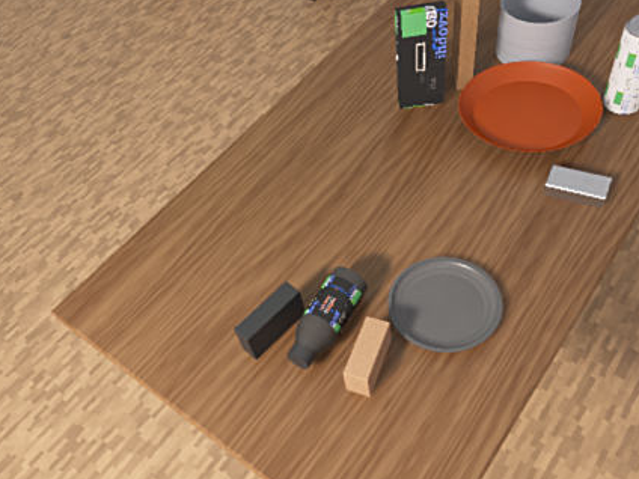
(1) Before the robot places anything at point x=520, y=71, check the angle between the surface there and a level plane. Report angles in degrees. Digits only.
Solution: 40
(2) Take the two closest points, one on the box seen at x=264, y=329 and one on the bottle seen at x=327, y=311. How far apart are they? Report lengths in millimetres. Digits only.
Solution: 11
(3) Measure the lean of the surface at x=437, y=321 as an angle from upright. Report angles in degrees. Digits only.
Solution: 90
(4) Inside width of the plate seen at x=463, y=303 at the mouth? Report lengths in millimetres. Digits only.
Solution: 128
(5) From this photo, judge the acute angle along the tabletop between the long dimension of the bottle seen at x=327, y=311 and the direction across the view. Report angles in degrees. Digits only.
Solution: 60
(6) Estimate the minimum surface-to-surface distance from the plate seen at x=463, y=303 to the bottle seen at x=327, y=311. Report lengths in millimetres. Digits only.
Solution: 27
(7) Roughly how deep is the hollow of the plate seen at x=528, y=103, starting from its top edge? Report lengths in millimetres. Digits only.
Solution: 20
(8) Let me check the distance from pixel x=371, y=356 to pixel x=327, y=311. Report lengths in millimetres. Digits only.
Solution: 77
